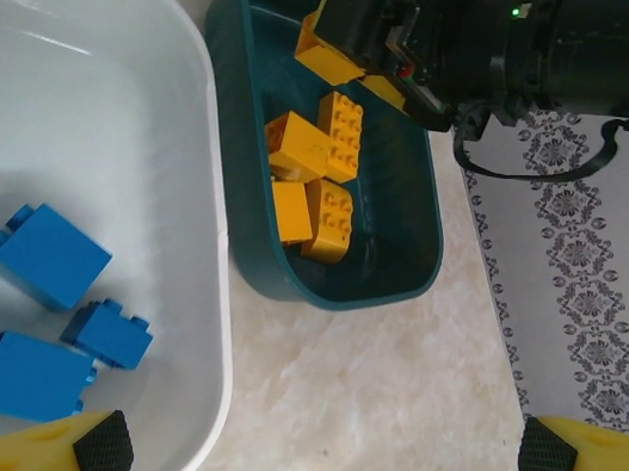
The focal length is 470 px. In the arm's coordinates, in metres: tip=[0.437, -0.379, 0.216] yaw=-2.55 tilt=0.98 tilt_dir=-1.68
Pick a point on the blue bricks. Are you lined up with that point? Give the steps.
Blue bricks: pixel (48, 258)
Where the gripper would land if lowered vertically: (73, 403)
Error right in the image ~ -0.019 m
Error up in the image ~ 0.063 m
Image right, in the arm's axes = (cos(yaw), sin(yaw)) = (cos(-2.55), sin(-2.55)) = (-0.830, -0.558)
Image up, in the arm's axes = (-sin(yaw), cos(yaw)) = (0.558, -0.830)
Move = error right * image right + error up * image up = -0.019 * (-0.830, -0.558) + 0.063 * (0.558, -0.830) = (0.051, -0.042) m
Target = tip + move = (0.437, -0.379) + (0.051, -0.042) = (0.488, -0.421) m
Distance to move = sqrt(0.051**2 + (-0.042)**2) = 0.066 m
Lined up (within 0.02 m)? 0.066 >= 0.02, so no
